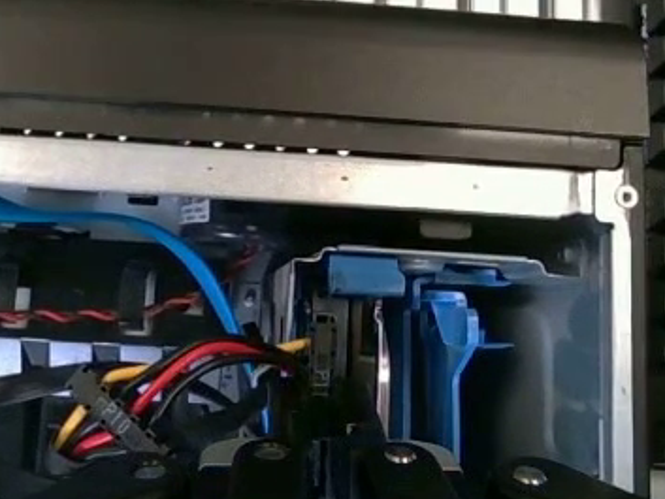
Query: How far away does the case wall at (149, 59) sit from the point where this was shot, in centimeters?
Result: About 15.3 centimeters
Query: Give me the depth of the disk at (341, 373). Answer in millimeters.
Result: About 175 millimeters
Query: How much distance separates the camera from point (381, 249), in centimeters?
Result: About 17.4 centimeters
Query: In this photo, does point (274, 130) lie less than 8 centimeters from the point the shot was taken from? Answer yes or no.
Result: No
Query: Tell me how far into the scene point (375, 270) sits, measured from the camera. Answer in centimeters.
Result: About 17.1 centimeters
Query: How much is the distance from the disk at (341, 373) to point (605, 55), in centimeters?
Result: About 9.4 centimeters
